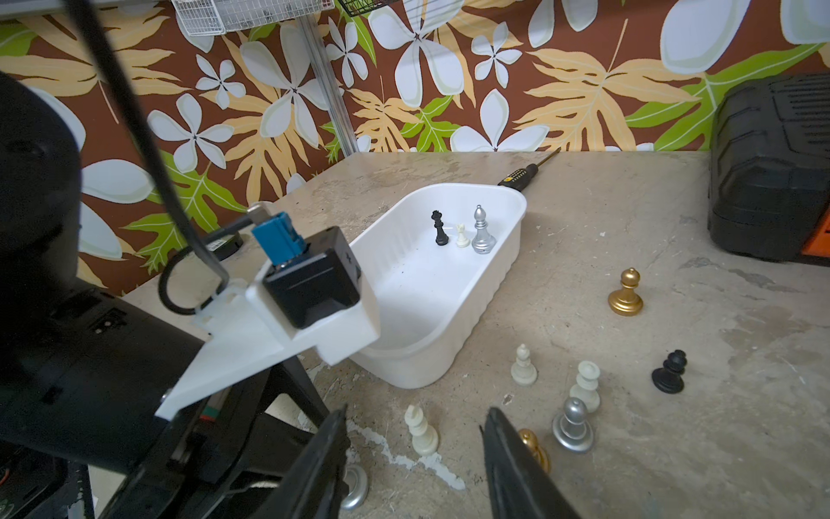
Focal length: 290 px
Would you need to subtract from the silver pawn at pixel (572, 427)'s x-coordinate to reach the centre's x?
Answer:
Yes.
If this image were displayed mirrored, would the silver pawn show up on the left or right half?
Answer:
Left.
